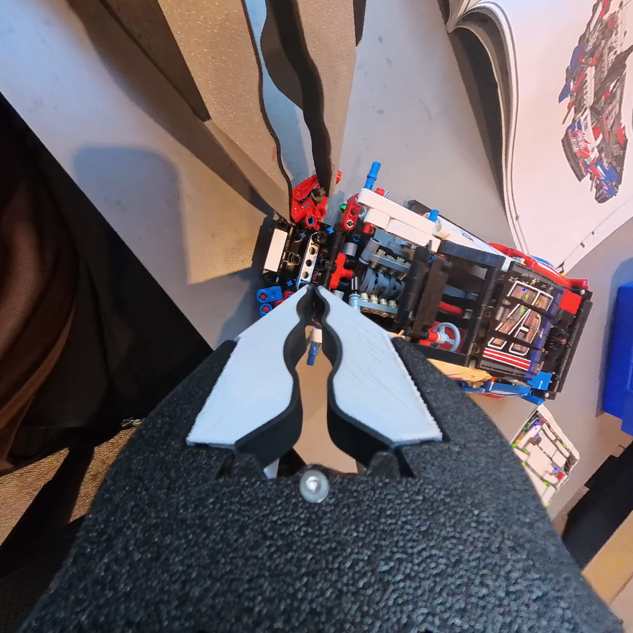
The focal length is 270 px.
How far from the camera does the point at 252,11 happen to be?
0.501 ft

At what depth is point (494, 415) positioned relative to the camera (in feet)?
0.984

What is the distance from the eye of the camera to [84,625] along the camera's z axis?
36 mm

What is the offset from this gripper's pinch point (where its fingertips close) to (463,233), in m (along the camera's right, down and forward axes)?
(0.099, -0.042, 0.025)

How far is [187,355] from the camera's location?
0.261 meters

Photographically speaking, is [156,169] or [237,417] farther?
[156,169]

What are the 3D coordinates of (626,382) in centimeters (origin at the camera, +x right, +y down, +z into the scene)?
(39.7, 8.5, 34.1)

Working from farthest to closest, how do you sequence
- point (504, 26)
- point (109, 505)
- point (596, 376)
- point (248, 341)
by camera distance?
point (596, 376), point (504, 26), point (248, 341), point (109, 505)

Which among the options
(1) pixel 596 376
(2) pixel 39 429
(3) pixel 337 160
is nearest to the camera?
(3) pixel 337 160

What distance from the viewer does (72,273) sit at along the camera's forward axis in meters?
0.209

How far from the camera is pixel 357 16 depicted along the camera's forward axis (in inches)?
4.08

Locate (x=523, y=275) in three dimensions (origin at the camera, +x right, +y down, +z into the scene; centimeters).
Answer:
(13.3, -2.7, 17.1)

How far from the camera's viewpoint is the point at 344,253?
0.171 m

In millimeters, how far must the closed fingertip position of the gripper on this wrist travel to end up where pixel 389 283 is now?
58

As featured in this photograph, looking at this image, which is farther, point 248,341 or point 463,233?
point 463,233

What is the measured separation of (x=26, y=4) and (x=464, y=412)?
9.73 inches

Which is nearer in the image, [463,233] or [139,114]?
[139,114]

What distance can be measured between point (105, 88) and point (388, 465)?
0.690 ft

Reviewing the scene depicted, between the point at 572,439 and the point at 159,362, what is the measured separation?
1.757 ft

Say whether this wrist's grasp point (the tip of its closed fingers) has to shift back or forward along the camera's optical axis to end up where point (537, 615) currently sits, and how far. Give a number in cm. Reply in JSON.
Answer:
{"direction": "back", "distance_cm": 11.5}

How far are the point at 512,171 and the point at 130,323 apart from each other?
1.184 ft

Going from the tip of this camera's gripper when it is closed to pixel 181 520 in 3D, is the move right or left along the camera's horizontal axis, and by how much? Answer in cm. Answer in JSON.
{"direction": "left", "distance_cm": 2.3}

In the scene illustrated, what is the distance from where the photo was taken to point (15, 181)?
0.544ft

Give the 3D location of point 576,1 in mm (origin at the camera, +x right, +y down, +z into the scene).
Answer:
(180, -219, 184)

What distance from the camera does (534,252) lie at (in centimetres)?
27.2

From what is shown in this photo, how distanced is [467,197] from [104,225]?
1.003ft

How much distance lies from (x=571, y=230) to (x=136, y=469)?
1.336 feet
